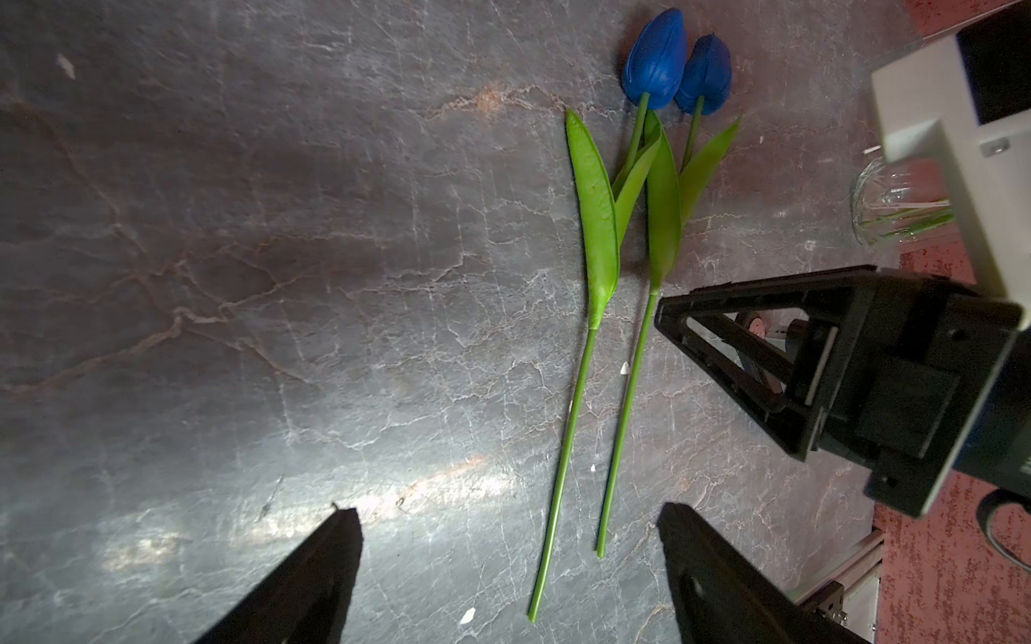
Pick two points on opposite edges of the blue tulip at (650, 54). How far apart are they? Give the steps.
Real size ≈ 3.1 cm
Edge pixels: (631, 49), (684, 64)
Apparent size = √((684 − 631)² + (64 − 49)²) = 55 px
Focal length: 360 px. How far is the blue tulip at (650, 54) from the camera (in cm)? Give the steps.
Distance = focal length × real size / apparent size = 360 × 3.1 / 55 = 20.3 cm
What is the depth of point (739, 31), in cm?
28.8
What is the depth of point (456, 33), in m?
0.17
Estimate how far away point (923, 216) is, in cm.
38.6
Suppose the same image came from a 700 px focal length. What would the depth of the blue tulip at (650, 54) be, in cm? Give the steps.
Distance = focal length × real size / apparent size = 700 × 3.1 / 55 = 39.5 cm
